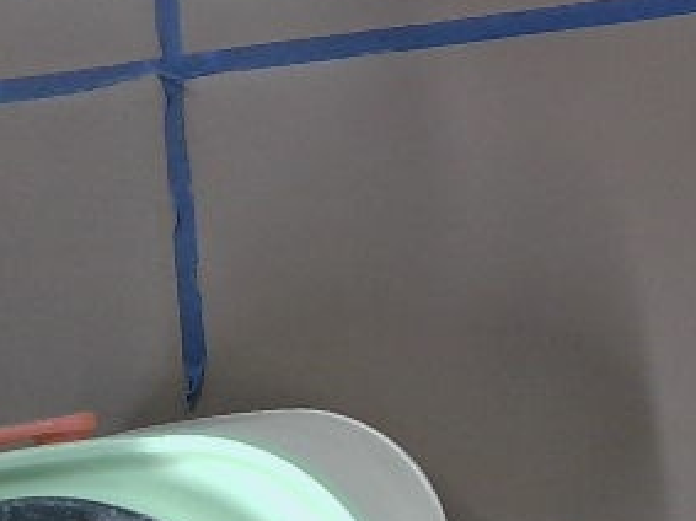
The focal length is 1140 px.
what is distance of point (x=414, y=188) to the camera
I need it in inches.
~18.3 in
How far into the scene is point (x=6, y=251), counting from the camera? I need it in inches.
~19.9 in
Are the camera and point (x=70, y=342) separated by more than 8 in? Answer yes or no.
yes
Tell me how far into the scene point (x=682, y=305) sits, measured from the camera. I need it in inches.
~17.2 in
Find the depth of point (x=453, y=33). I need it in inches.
~18.3 in
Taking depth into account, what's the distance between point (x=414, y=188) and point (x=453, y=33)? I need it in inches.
~2.5 in
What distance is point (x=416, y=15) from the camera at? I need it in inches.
~18.4 in
